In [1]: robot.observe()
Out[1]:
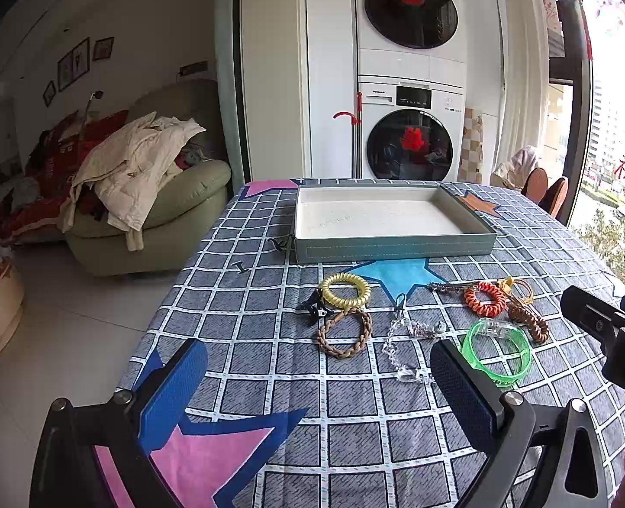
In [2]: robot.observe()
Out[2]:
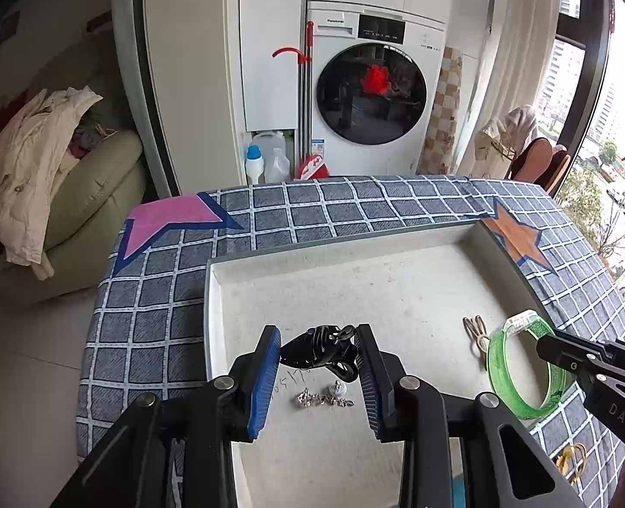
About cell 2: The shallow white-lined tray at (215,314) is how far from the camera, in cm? 20.1 centimeters
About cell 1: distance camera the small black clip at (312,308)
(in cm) 26.9 centimeters
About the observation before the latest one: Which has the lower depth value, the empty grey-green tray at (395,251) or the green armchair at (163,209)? The empty grey-green tray
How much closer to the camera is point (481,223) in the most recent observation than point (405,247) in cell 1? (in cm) 6.8 centimeters
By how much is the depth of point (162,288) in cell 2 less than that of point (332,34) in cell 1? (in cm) 82.2 centimeters
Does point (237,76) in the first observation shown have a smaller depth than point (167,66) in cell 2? No
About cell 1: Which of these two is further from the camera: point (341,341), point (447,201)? Point (447,201)
